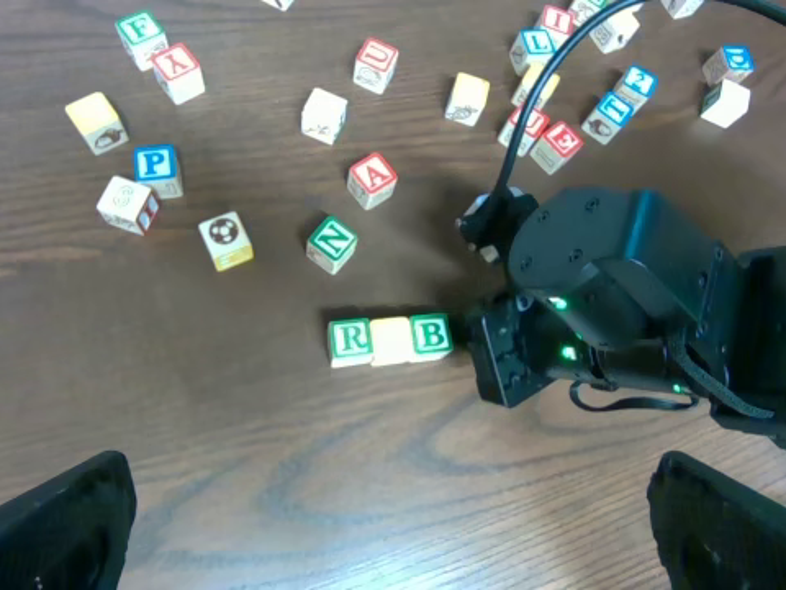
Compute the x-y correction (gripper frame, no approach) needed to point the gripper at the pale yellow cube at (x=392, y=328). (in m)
right: 0.004 m, then down: 0.124 m
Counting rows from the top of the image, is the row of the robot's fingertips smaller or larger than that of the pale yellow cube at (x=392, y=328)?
larger
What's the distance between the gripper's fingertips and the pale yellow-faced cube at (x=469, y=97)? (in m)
approximately 0.438 m
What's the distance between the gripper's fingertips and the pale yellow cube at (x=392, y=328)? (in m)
approximately 0.302 m
